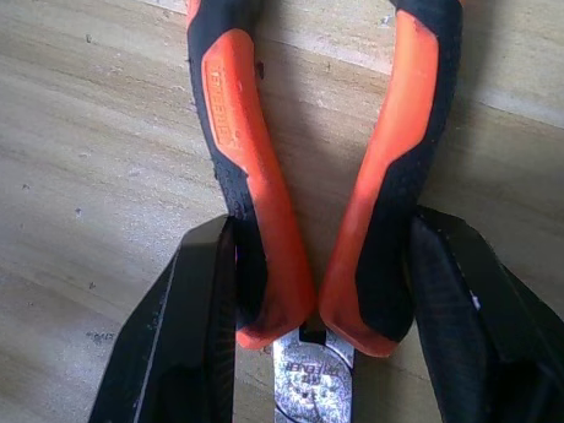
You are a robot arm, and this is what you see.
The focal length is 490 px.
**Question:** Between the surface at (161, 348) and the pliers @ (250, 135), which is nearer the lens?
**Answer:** The surface at (161, 348).

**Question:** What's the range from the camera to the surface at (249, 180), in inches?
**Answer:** 3.8in.

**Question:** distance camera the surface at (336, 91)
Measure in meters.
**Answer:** 0.108m.

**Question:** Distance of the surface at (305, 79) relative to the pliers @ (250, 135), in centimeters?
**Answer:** 2.2cm.

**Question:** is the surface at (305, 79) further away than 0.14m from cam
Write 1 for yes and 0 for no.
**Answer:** 0

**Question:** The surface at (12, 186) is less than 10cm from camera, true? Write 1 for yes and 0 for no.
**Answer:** 0

